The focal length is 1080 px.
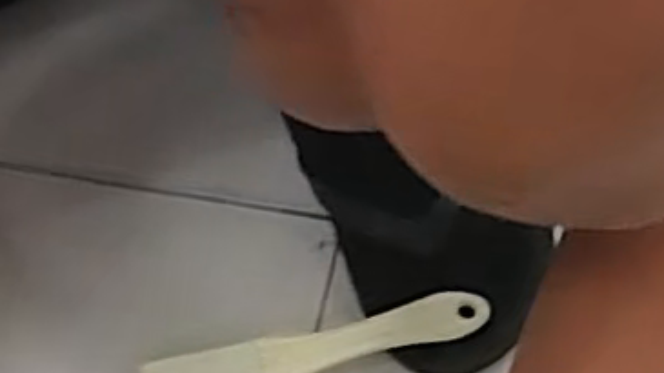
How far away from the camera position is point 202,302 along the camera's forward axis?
1.831 ft

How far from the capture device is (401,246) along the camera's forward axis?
53.5 centimetres

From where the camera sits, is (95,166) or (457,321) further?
(95,166)

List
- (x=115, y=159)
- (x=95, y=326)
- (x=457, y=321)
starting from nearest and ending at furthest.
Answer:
1. (x=457, y=321)
2. (x=95, y=326)
3. (x=115, y=159)

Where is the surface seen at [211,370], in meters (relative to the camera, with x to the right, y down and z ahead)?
(-0.056, 0.086, 0.508)

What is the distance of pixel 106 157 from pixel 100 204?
0.101ft

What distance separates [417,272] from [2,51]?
0.290 meters

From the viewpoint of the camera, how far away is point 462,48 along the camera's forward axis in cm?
17.6

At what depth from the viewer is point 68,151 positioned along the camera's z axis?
61.3 cm

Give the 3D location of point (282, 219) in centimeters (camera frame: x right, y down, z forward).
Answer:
(-2.6, 1.8, 58.7)

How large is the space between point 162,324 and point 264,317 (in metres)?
0.051

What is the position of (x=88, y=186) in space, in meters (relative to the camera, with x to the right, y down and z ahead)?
(-0.133, 0.000, 0.602)

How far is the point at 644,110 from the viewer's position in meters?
0.182

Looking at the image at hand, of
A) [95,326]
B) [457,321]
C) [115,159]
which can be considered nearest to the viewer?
[457,321]

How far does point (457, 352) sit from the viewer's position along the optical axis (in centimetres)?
52.1

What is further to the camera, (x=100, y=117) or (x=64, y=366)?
(x=100, y=117)

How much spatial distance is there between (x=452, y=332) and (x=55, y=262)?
0.712ft

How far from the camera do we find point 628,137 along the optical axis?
187mm

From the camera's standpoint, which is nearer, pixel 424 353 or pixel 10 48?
pixel 424 353

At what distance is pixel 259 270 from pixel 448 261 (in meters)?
0.108

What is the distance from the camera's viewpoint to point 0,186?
0.602 m

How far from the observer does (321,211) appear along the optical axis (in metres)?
0.585

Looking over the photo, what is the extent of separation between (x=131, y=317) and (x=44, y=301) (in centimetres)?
4.8
